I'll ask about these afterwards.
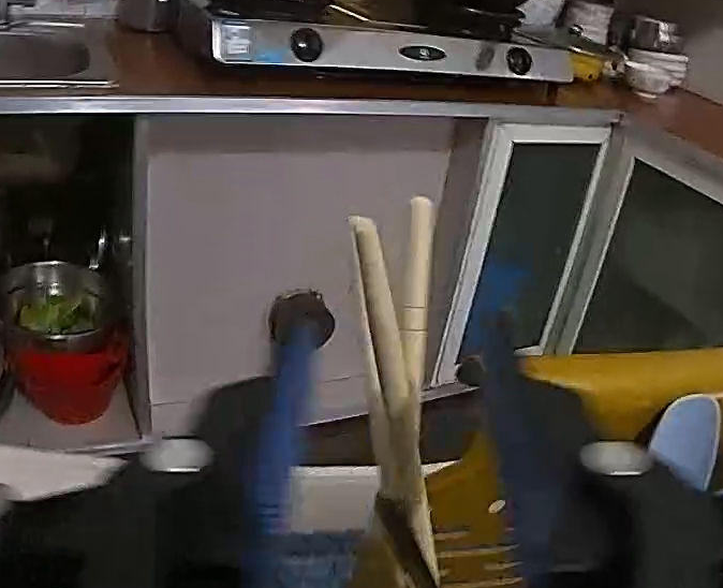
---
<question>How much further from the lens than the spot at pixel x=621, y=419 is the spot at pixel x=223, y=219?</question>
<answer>Approx. 0.852 meters</answer>
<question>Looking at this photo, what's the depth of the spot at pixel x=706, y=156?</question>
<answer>Approx. 1.046 meters</answer>
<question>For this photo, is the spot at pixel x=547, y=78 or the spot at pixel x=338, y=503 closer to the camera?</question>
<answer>The spot at pixel x=338, y=503</answer>
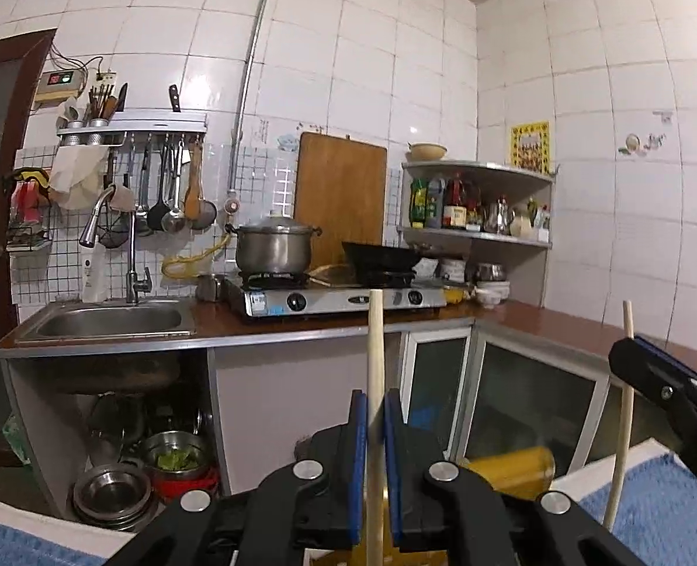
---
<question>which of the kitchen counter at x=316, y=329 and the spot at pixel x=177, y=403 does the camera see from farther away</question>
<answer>The spot at pixel x=177, y=403</answer>
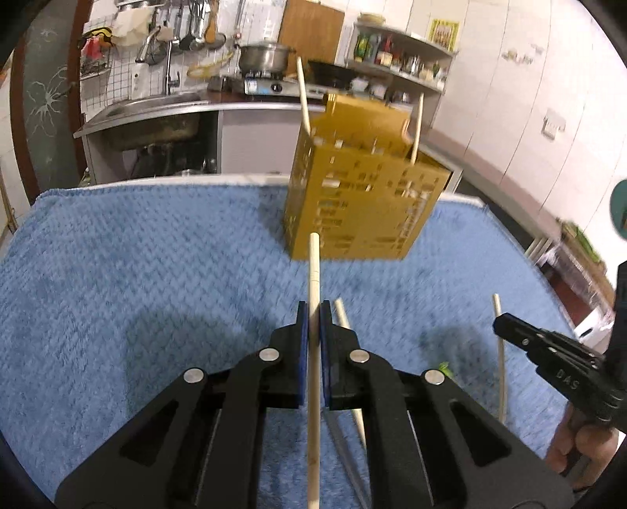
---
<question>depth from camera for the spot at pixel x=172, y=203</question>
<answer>Approx. 0.288 meters</answer>
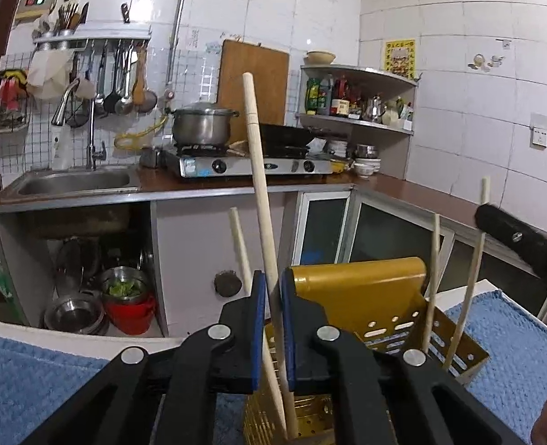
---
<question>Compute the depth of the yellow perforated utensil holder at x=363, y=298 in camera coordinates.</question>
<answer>Approx. 0.170 meters</answer>
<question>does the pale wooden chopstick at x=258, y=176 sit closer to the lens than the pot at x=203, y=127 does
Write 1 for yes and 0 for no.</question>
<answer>1</answer>
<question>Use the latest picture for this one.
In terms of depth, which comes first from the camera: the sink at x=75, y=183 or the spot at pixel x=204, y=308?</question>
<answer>The sink at x=75, y=183</answer>
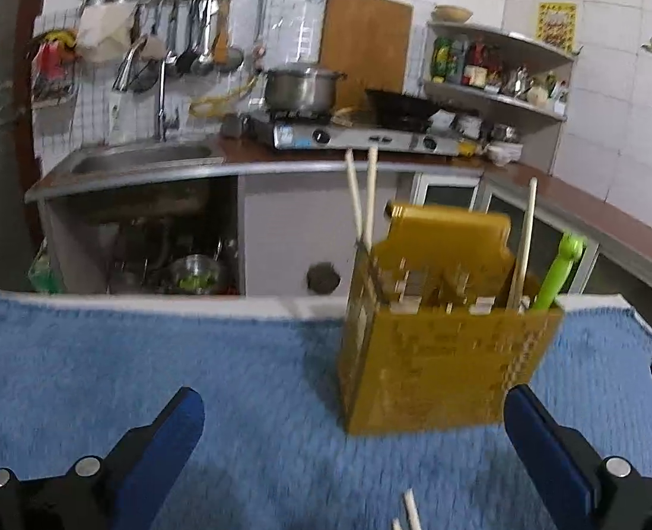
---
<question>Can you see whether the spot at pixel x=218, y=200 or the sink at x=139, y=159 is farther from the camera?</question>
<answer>The spot at pixel x=218, y=200</answer>
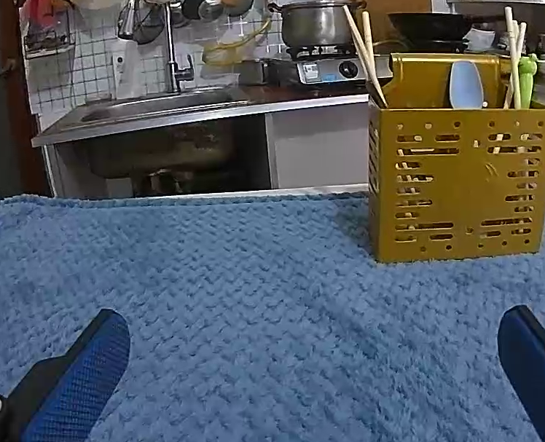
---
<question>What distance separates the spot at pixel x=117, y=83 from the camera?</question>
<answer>Approx. 1.491 meters</answer>
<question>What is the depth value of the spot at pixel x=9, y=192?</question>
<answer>Approx. 1.643 meters</answer>
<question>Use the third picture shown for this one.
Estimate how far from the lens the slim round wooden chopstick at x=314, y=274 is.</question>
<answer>Approx. 0.135 meters</answer>
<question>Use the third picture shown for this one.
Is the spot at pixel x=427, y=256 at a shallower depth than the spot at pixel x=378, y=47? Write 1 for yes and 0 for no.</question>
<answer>1</answer>
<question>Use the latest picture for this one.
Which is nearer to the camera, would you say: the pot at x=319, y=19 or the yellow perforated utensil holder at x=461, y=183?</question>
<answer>The yellow perforated utensil holder</answer>
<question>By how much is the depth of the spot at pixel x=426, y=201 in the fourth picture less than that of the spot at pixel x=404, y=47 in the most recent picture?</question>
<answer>0.387 meters</answer>
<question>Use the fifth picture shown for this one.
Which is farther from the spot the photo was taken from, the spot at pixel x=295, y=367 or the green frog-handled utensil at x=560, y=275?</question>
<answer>The spot at pixel x=295, y=367</answer>
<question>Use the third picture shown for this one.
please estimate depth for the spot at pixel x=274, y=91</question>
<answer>Approx. 0.882 meters</answer>
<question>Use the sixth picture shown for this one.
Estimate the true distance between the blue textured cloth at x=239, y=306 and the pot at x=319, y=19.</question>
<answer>Approx. 1.149 meters</answer>
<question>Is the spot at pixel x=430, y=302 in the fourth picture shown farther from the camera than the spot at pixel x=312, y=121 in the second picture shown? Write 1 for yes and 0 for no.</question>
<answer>0</answer>
